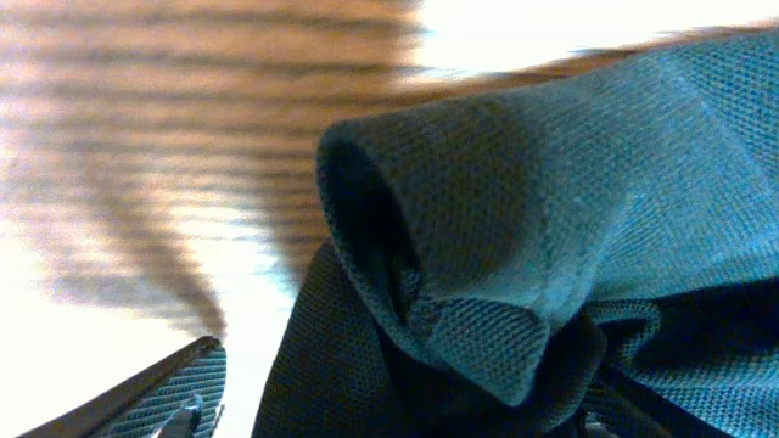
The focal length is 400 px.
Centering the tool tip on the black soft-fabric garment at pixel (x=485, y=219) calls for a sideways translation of 0.6 inches to the right.
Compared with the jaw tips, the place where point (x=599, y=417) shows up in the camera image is lower.
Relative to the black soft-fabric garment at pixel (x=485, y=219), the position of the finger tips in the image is lower.
